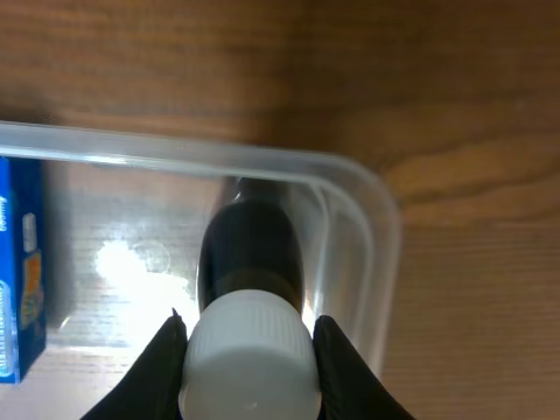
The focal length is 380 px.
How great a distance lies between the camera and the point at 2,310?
151 millimetres

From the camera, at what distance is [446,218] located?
201mm

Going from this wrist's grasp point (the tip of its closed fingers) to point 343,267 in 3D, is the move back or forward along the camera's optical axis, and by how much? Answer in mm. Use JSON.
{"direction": "forward", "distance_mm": 102}

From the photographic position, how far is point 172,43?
0.538 ft

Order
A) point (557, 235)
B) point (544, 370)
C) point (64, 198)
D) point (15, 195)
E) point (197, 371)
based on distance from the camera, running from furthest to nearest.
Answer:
point (544, 370)
point (557, 235)
point (64, 198)
point (15, 195)
point (197, 371)

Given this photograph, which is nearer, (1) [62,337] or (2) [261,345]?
(2) [261,345]

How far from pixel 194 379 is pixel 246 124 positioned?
0.413 ft

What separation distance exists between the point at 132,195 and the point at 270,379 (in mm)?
130

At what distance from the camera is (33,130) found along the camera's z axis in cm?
16.3

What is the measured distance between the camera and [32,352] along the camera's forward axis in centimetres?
16.9

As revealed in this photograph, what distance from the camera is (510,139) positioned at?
195mm

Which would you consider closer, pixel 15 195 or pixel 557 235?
pixel 15 195

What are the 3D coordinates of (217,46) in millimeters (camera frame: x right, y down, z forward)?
(-28, -73, 167)

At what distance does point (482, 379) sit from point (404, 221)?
0.114m

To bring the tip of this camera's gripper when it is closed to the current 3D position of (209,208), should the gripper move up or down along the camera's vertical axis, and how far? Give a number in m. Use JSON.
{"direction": "up", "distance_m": 0.035}

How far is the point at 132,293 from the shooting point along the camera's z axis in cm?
19.0

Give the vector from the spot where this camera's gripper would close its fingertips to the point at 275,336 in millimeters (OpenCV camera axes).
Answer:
(6, -8, -17)

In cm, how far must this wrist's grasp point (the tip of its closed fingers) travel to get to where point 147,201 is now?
11.0

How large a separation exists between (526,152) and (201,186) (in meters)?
0.163

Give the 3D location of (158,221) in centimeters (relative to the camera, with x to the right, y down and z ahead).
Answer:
(-6.0, 0.5, 18.3)

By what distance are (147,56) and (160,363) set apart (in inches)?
5.55

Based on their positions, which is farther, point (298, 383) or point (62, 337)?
point (62, 337)

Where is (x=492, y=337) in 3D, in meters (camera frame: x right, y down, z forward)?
(0.121, 0.073, 0.223)

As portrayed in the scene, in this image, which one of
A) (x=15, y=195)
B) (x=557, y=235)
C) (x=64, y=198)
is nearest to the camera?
(x=15, y=195)

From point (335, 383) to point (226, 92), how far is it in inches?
5.39

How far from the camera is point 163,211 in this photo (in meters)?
0.182

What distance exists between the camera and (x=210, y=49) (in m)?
0.167
